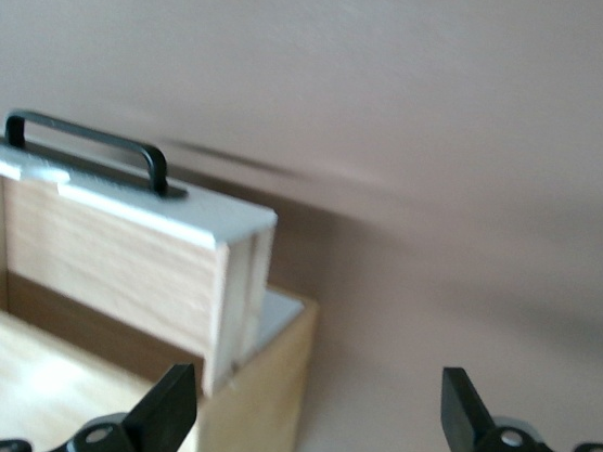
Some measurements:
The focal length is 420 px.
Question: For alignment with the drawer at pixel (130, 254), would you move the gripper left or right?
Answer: Left.

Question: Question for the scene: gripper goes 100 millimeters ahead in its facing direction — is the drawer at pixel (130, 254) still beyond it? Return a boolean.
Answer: True

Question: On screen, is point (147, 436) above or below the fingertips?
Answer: Below.

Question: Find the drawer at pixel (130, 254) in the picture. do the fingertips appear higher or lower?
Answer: Lower.

